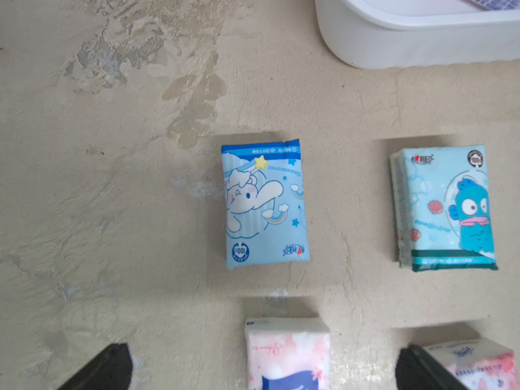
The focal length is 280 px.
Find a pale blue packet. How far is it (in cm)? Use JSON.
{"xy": [266, 214], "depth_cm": 16.9}
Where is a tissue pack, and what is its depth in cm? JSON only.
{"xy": [285, 343], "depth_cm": 15.9}
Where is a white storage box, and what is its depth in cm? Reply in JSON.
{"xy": [392, 20], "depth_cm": 15.0}
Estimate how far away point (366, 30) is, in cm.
16.6
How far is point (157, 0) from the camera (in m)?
0.217
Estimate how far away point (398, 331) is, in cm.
18.8
